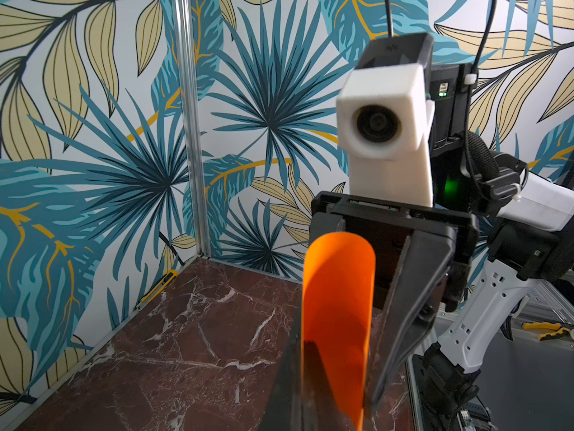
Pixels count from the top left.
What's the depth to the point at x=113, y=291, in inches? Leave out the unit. 25.1
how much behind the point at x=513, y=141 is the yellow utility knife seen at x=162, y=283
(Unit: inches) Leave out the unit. 8.9
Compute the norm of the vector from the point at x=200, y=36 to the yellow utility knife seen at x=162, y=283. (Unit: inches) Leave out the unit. 27.1
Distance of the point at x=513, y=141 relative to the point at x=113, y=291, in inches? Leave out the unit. 41.5
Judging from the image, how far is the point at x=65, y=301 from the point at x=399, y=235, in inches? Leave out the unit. 26.9
